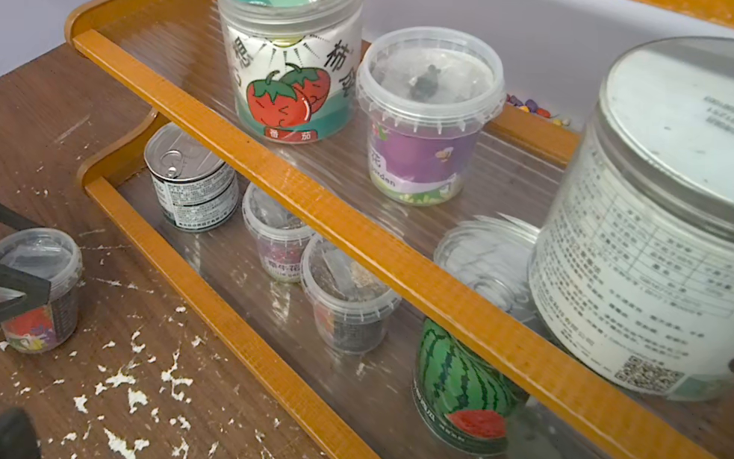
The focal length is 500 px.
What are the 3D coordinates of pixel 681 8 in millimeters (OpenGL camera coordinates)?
(83, 57, -150)

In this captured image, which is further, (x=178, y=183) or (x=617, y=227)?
(x=178, y=183)

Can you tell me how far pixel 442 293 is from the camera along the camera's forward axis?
244mm

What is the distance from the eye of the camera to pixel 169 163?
0.390 meters

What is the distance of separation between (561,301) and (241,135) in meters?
0.185

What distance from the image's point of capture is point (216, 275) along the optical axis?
1.384 ft

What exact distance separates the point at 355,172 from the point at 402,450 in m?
0.178

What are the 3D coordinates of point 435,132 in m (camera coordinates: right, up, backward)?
(0.029, 0.042, -0.234)

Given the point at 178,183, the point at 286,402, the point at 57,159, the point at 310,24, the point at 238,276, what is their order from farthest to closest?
the point at 57,159 → the point at 238,276 → the point at 178,183 → the point at 286,402 → the point at 310,24

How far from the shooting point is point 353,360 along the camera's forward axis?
0.390 meters

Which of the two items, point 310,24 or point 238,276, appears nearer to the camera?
point 310,24

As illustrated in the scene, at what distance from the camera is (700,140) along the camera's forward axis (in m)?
0.171

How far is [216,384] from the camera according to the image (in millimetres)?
370

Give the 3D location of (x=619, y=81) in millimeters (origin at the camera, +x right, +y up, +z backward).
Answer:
(83, 48, -187)

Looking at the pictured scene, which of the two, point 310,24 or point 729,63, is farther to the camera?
point 310,24

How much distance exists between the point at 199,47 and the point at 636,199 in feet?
1.023

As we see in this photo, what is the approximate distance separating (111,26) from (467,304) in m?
0.341

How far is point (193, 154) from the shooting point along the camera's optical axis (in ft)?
1.312

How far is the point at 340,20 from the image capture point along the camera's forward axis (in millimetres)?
252

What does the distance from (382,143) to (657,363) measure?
0.132 m

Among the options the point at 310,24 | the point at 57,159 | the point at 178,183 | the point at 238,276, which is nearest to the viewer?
the point at 310,24

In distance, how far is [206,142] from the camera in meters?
0.295

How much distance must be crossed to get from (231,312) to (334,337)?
0.082 metres
